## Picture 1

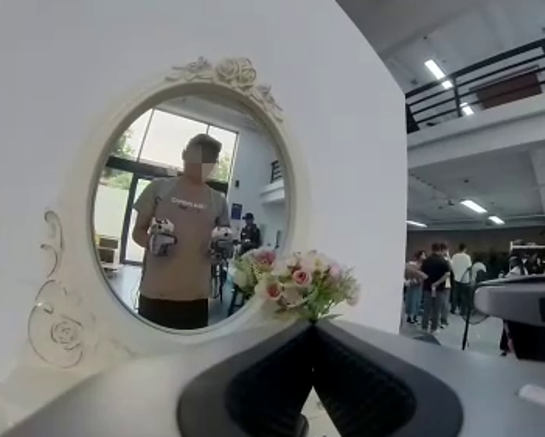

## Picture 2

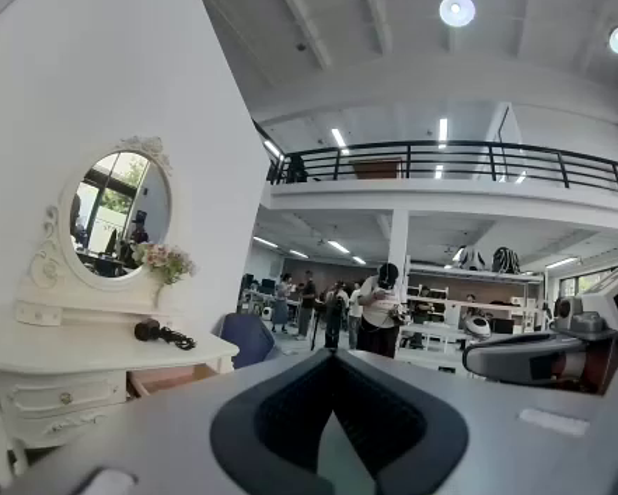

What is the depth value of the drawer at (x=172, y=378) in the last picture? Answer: 71.8 centimeters
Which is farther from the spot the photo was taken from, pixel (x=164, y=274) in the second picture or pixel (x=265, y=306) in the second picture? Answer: pixel (x=265, y=306) in the second picture
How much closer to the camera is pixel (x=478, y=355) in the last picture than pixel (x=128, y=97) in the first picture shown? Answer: 28.9 centimeters
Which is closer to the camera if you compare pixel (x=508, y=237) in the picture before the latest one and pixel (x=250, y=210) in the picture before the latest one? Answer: pixel (x=250, y=210) in the picture before the latest one
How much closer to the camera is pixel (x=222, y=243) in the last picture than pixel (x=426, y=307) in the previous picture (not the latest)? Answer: 243.6 centimeters
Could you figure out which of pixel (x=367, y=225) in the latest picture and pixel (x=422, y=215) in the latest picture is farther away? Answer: pixel (x=367, y=225) in the latest picture
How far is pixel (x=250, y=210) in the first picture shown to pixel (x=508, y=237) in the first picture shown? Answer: 600.1 centimeters
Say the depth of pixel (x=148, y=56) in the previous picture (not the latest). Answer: 44.3 centimeters
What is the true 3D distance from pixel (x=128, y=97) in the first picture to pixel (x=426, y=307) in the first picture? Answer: 501.4 centimeters
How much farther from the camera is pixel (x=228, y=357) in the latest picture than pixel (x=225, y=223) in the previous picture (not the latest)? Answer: 29.0 centimeters
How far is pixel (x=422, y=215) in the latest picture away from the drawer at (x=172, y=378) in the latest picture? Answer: 310.9 centimeters
